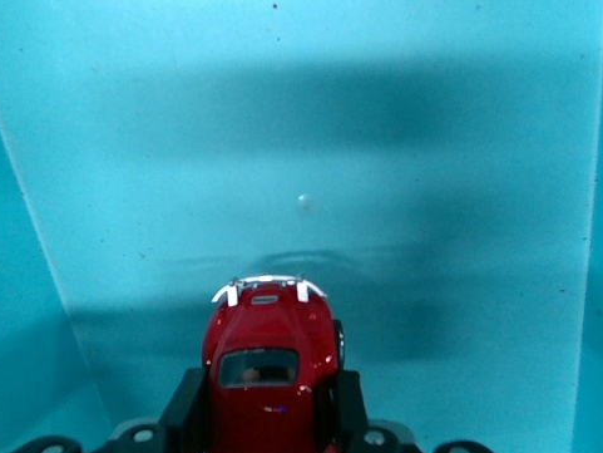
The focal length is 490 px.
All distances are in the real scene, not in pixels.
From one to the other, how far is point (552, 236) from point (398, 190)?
6.8 cm

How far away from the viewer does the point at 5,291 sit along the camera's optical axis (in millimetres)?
182

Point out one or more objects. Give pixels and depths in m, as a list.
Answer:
- beetle (268, 378): 0.146 m

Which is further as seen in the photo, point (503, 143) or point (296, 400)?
point (503, 143)

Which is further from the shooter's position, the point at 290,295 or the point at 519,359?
the point at 519,359

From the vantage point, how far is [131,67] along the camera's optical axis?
17.6 cm

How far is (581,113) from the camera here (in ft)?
0.586

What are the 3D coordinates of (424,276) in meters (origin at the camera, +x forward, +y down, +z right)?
(0.205, 0.021, 0.052)

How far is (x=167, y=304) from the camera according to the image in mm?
212

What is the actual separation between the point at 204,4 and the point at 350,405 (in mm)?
139

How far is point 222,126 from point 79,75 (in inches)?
2.16

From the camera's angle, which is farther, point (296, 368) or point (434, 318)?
point (434, 318)

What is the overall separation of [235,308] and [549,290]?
13.5cm

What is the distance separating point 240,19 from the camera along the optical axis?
0.169m

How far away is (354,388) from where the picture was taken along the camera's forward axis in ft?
0.467

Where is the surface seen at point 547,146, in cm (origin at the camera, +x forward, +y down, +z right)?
(18.4, -3.1, 9.4)

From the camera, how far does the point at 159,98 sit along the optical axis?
18.0 centimetres

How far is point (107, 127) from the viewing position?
0.184 metres
